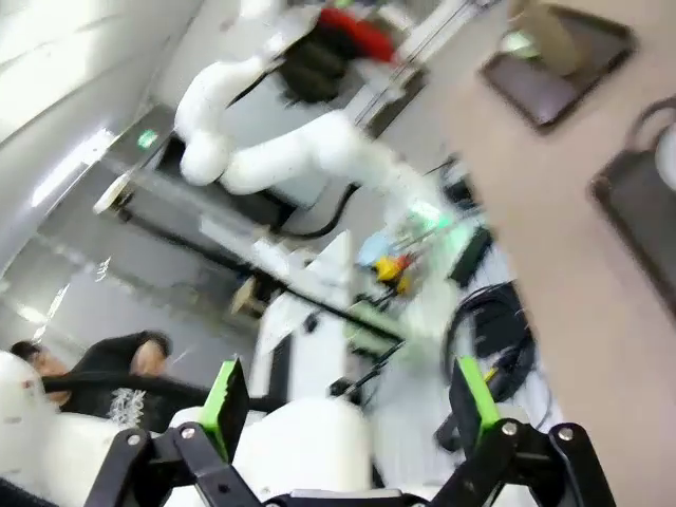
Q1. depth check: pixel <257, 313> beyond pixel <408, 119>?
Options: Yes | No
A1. No

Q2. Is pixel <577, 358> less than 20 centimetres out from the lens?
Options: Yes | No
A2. No

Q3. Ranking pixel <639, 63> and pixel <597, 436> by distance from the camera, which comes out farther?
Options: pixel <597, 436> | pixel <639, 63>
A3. pixel <639, 63>

